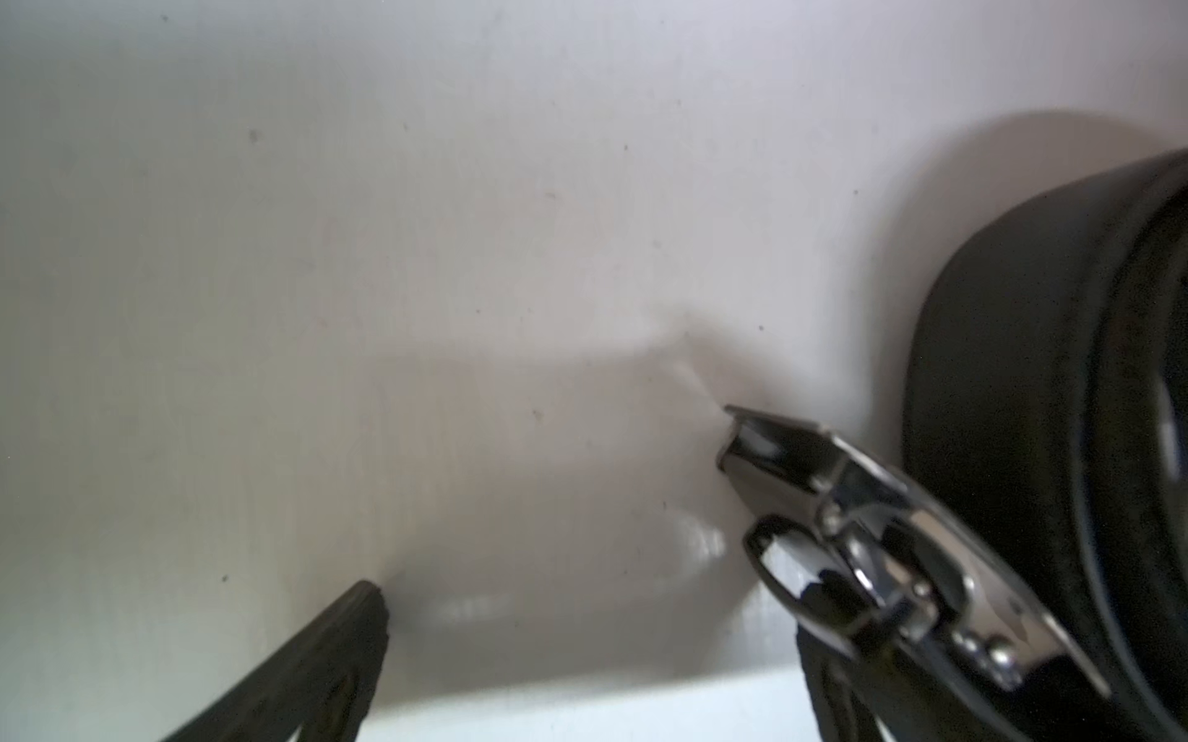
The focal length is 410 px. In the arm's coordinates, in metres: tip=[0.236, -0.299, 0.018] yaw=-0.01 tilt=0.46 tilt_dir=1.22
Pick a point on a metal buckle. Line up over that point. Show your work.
Metal buckle: at (860, 524)
Spot straight below the gripper: (587, 584)
Error right in the image ≈ 0.044 m
Error up in the image ≈ 0.025 m
Image right, in the arm's axes = (cos(yaw), sin(yaw)) = (cos(-0.01), sin(-0.01)) = (1.000, -0.010)
Image up, in the arm's axes = (-sin(yaw), cos(yaw)) = (0.010, 1.000)
Move = error right × image right + error up × image up = 0.044 × (1.000, -0.010) + 0.025 × (0.010, 1.000) = (0.044, 0.025) m
Target = tip + move = (0.236, -0.299) + (0.044, 0.025) = (0.280, -0.274) m
Distance to move = √(0.044² + 0.025²) = 0.051 m
Already lined up (within 0.02 m)? 0.051 ≥ 0.02, so no
